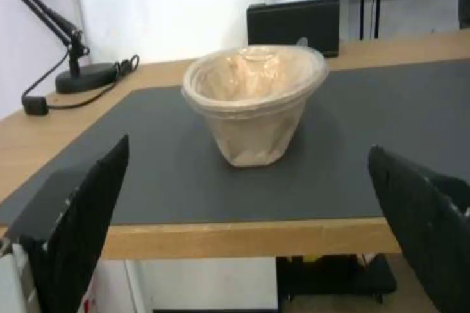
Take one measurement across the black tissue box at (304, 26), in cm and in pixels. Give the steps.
Actual size: about 19.3 cm
Endpoints: (247, 26), (338, 26)
Size in the image = 338 - 247 = 91 px
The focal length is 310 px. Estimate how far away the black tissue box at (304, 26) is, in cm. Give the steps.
Distance = focal length * actual size / size in the image = 310 * 19.3 / 91 = 65.7 cm
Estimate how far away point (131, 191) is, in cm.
31.9
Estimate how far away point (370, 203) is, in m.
0.257
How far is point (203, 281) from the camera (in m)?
1.252
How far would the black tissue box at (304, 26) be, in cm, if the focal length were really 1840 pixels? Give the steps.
Distance = focal length * actual size / size in the image = 1840 * 19.3 / 91 = 390.2 cm
